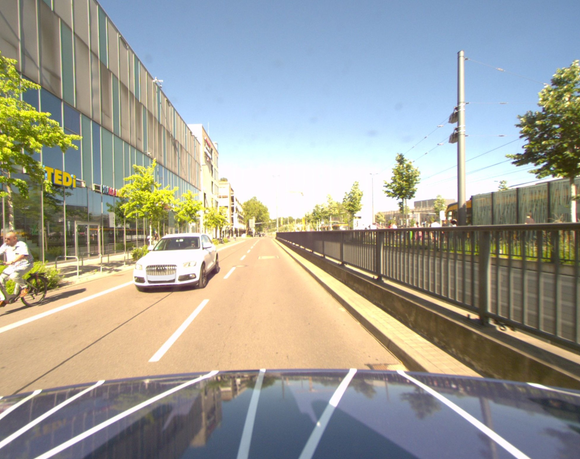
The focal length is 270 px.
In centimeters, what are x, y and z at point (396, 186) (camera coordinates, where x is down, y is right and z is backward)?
(-292, 718, -1939)

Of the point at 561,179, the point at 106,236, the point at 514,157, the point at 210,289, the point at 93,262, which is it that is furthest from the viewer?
the point at 106,236

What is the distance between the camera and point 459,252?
3148 mm

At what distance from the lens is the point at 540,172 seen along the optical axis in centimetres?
944

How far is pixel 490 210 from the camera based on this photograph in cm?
1344

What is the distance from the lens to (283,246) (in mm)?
27139

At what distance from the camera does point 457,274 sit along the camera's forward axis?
10.5 ft

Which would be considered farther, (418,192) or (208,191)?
(208,191)

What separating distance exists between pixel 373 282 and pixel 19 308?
789 centimetres

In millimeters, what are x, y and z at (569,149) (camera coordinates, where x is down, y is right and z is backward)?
(-2329, 8106, -8851)

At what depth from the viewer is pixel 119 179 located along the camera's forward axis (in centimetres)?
1950

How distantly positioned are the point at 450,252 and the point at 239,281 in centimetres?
714

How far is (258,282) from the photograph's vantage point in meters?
8.98

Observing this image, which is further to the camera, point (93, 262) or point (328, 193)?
point (328, 193)

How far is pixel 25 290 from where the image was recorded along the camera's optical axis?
555cm

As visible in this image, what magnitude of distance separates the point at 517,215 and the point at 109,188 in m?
23.0

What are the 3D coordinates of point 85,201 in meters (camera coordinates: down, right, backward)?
(-1.75, -12.79, -15.55)

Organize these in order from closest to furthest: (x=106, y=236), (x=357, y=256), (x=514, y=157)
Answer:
(x=357, y=256) < (x=514, y=157) < (x=106, y=236)

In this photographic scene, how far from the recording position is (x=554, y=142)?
9131 mm

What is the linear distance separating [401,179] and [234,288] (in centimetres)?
1491

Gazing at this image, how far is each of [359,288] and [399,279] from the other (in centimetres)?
147

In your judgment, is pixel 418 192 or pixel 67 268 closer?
pixel 67 268

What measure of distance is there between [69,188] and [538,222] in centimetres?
2189
